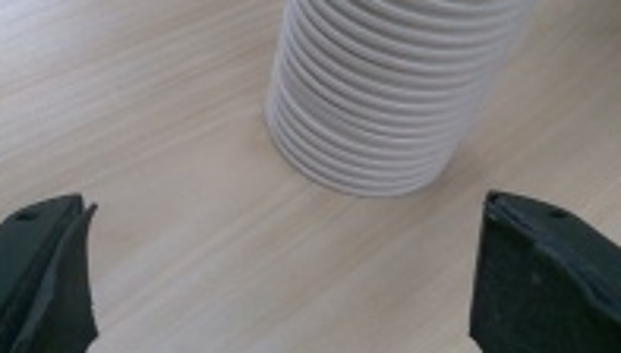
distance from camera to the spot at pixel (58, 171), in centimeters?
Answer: Depth: 22.7cm.
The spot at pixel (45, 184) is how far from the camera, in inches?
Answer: Roughly 8.8in.
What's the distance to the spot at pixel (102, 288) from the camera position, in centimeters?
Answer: Its depth is about 20.3cm.
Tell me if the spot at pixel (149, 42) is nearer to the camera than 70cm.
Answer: yes
